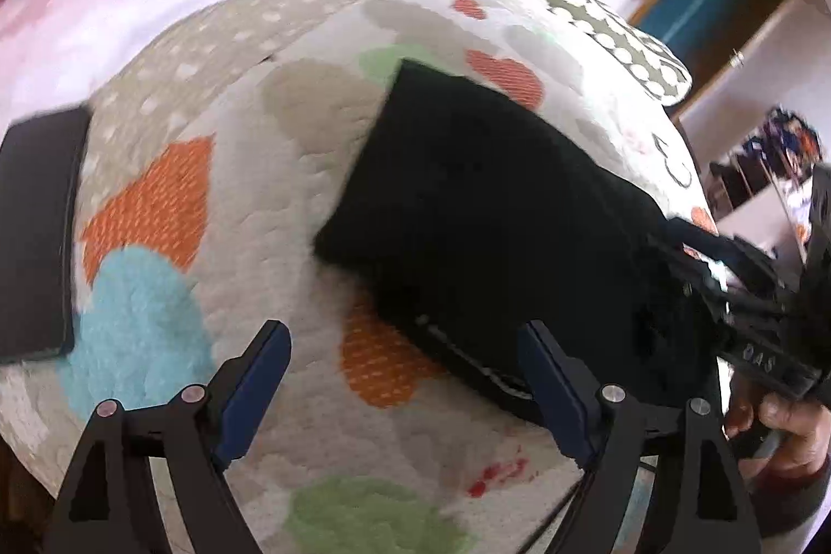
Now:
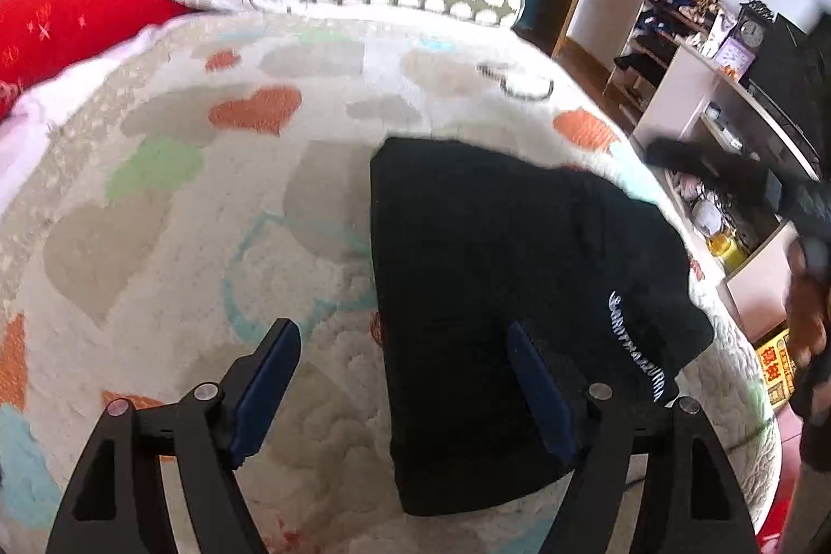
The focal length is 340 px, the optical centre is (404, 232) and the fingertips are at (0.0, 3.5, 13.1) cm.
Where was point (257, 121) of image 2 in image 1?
[510, 88]
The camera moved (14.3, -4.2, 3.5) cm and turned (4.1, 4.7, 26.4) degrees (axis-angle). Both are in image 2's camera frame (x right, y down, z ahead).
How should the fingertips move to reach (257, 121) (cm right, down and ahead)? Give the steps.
In image 1: (510, 88)
Lens distortion: too large to triangulate
Depth by eye: about 26.9 cm
Right of the camera: about -13.0 cm
Down from the camera: about -9.8 cm
Offset = (right, down, depth) - fingertips = (-13.0, -9.8, 26.9) - (0.0, 3.5, 13.1) = (-13.0, -13.3, 13.8) cm
Would closing now pinch that exact spot? no
